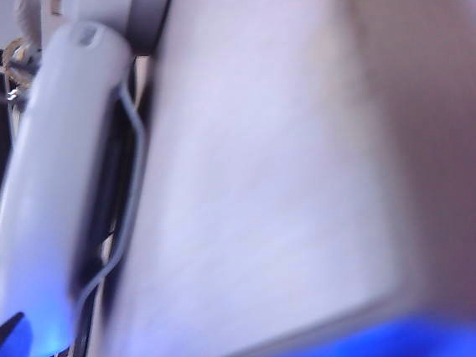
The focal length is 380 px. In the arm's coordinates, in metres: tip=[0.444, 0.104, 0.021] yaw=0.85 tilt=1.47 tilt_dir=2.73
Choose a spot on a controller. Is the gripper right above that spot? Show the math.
Controller: at (58, 195)
Where the gripper would land: (177, 316)
Offset right in the image ≈ -0.058 m
Offset up in the image ≈ 0.065 m
Image right, in the arm's axes = (cos(yaw), sin(yaw)) = (cos(0.85), sin(0.85)) = (0.660, 0.751)
Image up, in the arm's axes = (-sin(yaw), cos(yaw)) = (-0.751, 0.660)
Move = offset right · image right + offset up · image up = -0.058 · (0.660, 0.751) + 0.065 · (-0.751, 0.660) = (-0.087, -0.001) m
New position = tip + move = (0.444, 0.104) + (-0.087, -0.001) = (0.357, 0.103) m
Distance to move = √((-0.087)² + (-0.001)²) = 0.087 m
Lined up (within 0.02 m)? 0.087 ≥ 0.02, so no
